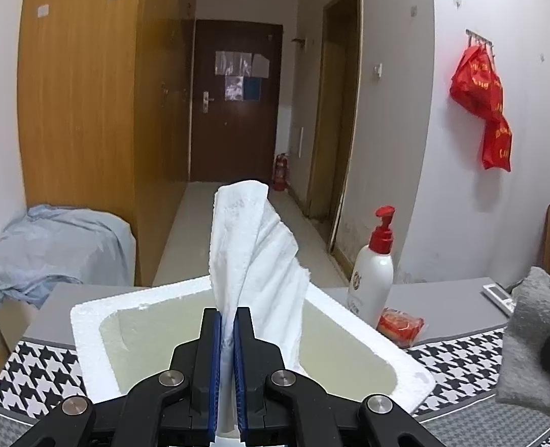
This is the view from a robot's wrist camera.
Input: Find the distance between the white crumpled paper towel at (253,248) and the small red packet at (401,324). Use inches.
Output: 14.8 in
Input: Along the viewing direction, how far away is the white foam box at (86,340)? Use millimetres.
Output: 152 mm
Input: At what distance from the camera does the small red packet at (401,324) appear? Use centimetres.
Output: 42.6 cm
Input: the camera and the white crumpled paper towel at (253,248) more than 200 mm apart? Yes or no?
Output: no
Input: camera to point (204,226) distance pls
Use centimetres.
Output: 258.0 cm
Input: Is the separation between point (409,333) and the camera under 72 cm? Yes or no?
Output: yes
